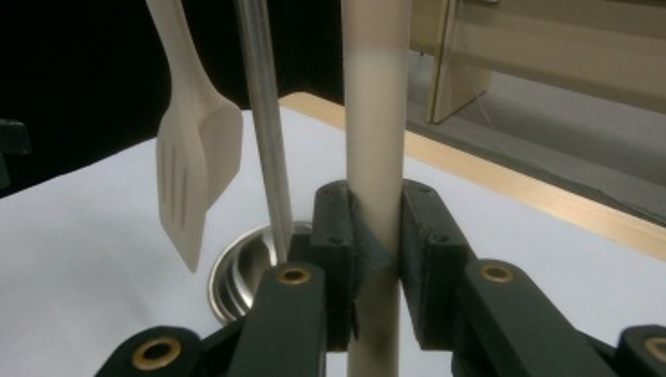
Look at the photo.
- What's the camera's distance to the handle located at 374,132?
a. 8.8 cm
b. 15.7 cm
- a
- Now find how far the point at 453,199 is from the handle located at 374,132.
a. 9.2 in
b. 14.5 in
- b
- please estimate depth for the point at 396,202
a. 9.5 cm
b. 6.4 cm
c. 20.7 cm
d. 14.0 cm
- a
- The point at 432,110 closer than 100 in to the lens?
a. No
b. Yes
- b
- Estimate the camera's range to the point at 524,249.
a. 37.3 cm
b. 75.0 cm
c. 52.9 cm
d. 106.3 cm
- a
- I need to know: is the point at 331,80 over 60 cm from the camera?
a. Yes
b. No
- a
